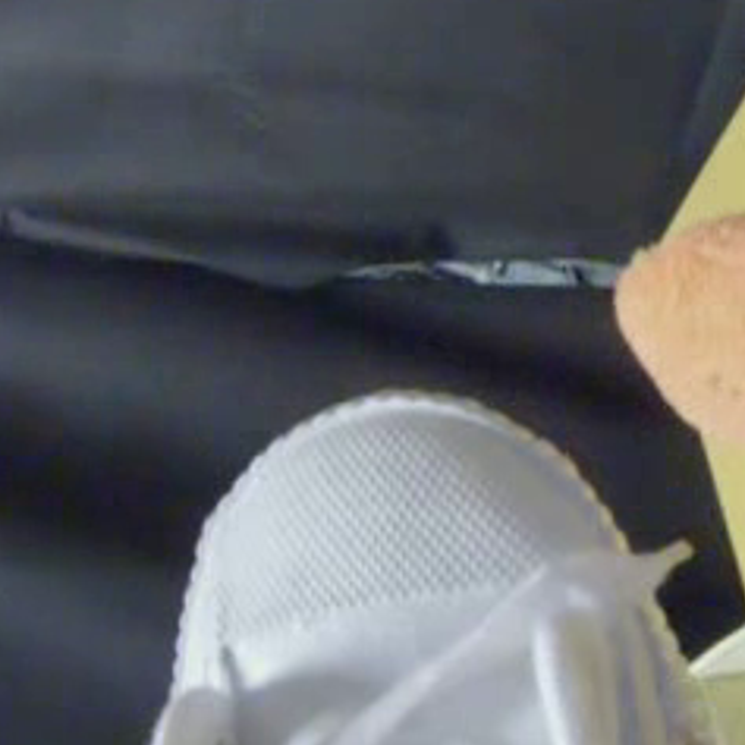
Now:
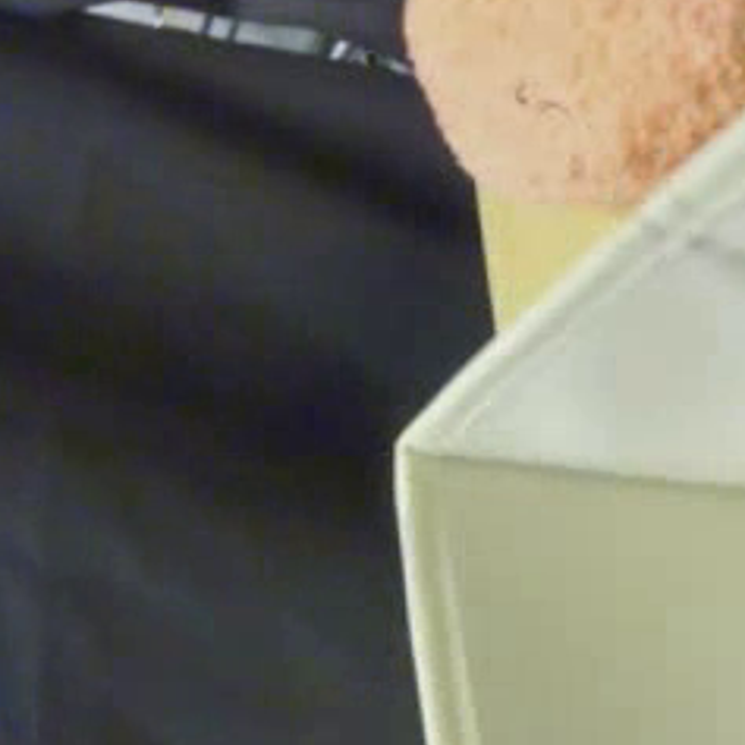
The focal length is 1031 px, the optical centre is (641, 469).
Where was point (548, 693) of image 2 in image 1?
out of view
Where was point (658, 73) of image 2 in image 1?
out of view
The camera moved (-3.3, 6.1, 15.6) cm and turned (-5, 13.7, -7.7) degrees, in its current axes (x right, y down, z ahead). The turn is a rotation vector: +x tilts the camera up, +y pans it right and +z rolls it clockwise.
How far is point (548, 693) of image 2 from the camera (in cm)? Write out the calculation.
In image 1: out of view, so can't triangulate
Depth by eye ≈ 21.7 cm
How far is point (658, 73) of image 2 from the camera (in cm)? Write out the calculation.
In image 1: out of view, so can't triangulate
Depth by eye ≈ 33.9 cm
